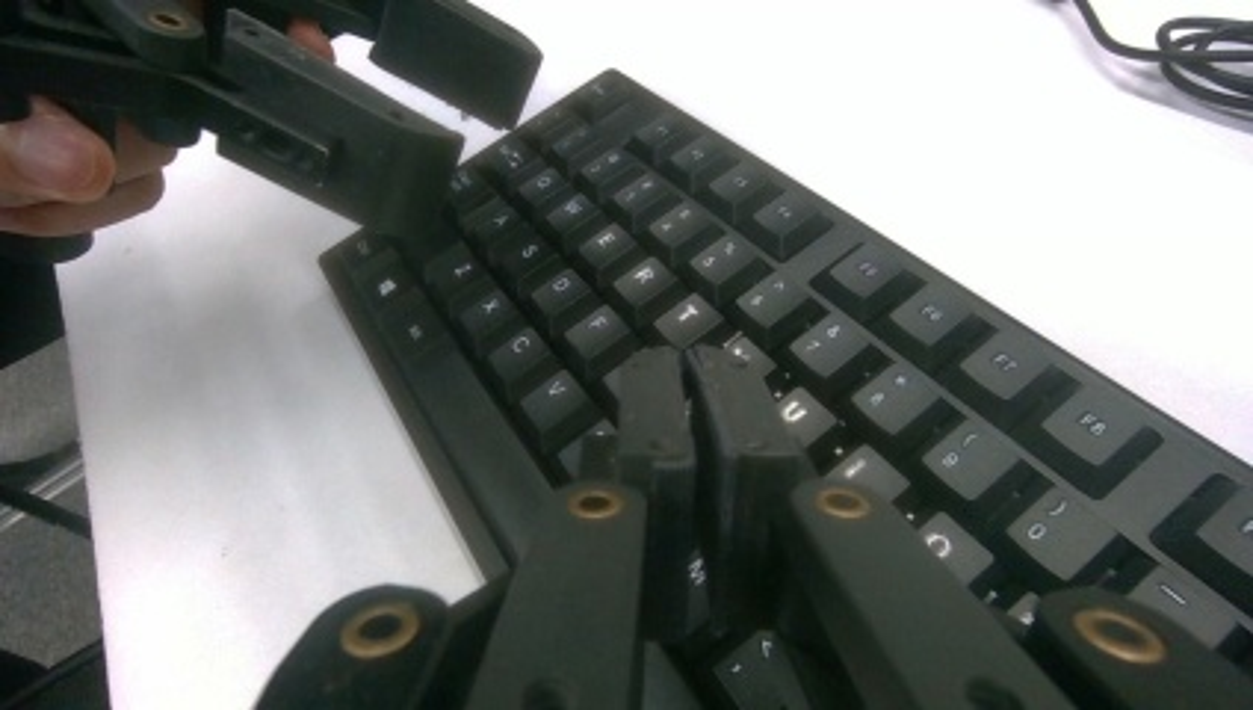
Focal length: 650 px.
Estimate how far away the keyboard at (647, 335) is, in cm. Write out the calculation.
Real size ≈ 21.0 cm
Edge pixels: (339, 297), (1137, 396)
Apparent size = √((1137 − 339)² + (396 − 297)²) = 804 px
Depth = focal length × real size ÷ apparent size = 650 × 21.0 ÷ 804 = 17.0 cm
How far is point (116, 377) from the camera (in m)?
0.23
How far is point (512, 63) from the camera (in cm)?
16.8
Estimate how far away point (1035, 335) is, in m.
0.14
